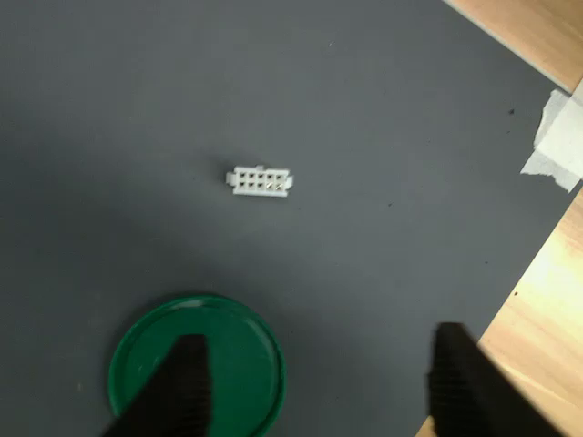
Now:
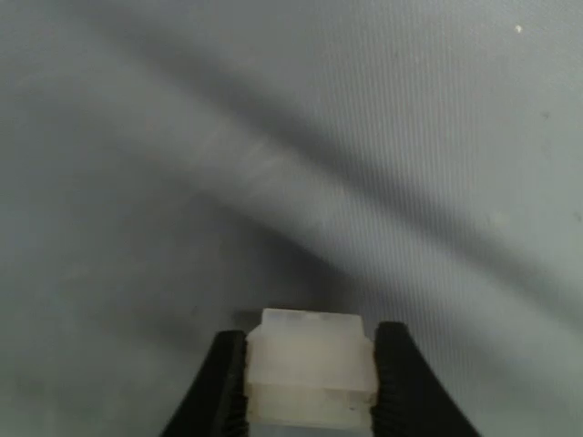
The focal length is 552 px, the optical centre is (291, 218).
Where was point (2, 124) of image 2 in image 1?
[118, 87]
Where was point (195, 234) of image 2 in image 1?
[204, 144]
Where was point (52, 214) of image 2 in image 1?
[135, 133]
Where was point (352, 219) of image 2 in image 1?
[278, 137]
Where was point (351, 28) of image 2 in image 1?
[275, 51]
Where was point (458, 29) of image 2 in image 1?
[317, 53]
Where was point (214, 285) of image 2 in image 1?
[211, 171]
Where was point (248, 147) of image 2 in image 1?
[231, 101]
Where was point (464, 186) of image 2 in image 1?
[325, 121]
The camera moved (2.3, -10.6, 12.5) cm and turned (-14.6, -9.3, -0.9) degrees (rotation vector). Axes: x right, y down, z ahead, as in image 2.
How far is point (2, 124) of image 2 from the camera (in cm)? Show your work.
In image 1: (118, 87)
Lens distortion: small
Without the rotation = (118, 87) rotated by (14.6, 9.3, 0.9) degrees = (204, -69)
Parallax in x = 204 - 2 = 202 px
Pixels from centre = 204 - 291 = -87 px
Depth = (focal length * move right - pixels from centre * move ahead) / parallax = (552 * 2.3 - (-87) * 12.5) / 202 = (1269.6 - (-1087.5)) / 202 = 2357.1 / 202 = 11.7 cm
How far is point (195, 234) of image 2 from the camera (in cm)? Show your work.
In image 1: (204, 144)
Lens distortion: small
Without the rotation = (204, 144) rotated by (14.6, 9.3, 0.9) degrees = (294, -7)
Parallax in y = -7 - 234 = -241 px
Pixels from centre = -7 - 218 = -225 px
Depth = (focal length * move down - pixels from centre * move ahead) / parallax = (552 * (-10.6) - (-225) * 12.5) / (-241) = (-5851.2 - (-2812.5)) / (-241) = -3038.7 / (-241) = 12.6 cm
